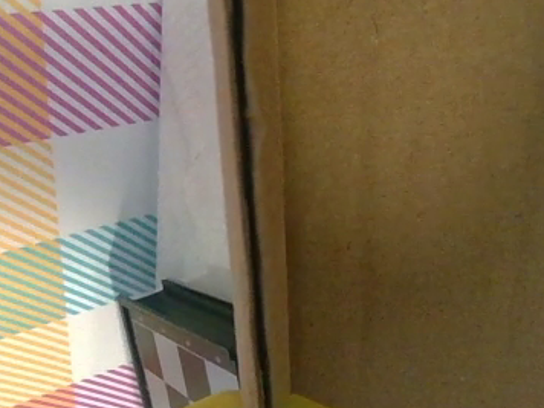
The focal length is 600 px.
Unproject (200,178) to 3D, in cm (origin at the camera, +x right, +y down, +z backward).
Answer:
(-4.8, -1.8, -40.3)

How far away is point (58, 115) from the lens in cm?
39.4

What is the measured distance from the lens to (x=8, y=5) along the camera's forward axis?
338mm

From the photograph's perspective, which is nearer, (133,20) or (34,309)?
(133,20)

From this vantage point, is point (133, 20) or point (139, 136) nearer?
point (133, 20)

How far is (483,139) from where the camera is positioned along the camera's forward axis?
132 millimetres

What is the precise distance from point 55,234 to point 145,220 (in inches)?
2.92

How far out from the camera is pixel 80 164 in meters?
0.425

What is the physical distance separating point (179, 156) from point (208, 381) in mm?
154

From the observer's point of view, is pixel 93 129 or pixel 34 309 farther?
pixel 34 309

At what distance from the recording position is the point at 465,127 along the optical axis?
129mm

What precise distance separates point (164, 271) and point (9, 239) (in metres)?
0.126

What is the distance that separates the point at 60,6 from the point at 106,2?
2.9 centimetres

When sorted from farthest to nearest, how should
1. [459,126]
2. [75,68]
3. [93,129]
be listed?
[93,129], [75,68], [459,126]

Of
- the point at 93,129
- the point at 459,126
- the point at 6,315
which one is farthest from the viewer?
the point at 6,315

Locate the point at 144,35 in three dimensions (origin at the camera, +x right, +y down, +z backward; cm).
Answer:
(-8.5, -11.2, -39.7)

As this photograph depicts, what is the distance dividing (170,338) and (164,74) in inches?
7.12

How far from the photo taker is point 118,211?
0.469 metres

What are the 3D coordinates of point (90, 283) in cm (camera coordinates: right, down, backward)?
(-15.1, 6.6, -49.4)

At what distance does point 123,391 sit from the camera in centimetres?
59.8

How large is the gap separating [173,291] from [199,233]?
72mm

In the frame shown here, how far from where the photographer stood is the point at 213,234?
0.408 meters

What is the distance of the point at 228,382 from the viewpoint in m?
0.350
